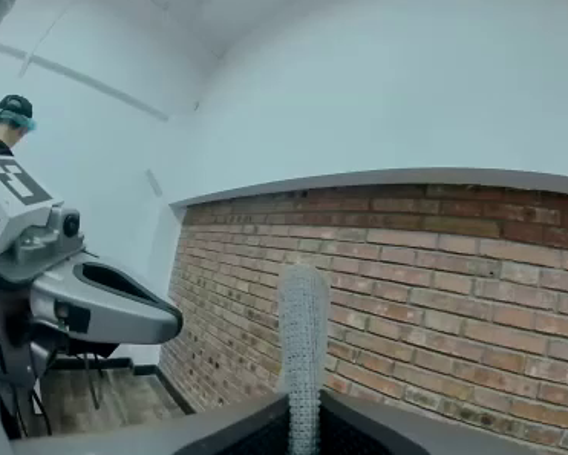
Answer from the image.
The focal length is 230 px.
1. Work out how far the surface at (198, 304) is from the camera's viewpoint.
139.9 cm
2. Can you tell how far the surface at (331, 218) is from the camera?
91.0 cm
3. Along the optical axis, what's the offset from the surface at (476, 238) to the surface at (179, 285)?
112.1 cm
4. What's the z-distance of the surface at (409, 258) from the camera?
65.4 cm
5. whether the surface at (322, 425) is farther from the viewer than the surface at (212, 187)
no
6. Give an estimate of the distance between the surface at (212, 187) and the surface at (322, 425).
139.5 cm
7. Between the surface at (476, 238) and the surface at (331, 218), what's the distance?
52.3 cm
8. Give me the direct distance from the surface at (198, 304) to the surface at (179, 285).
35.5 cm
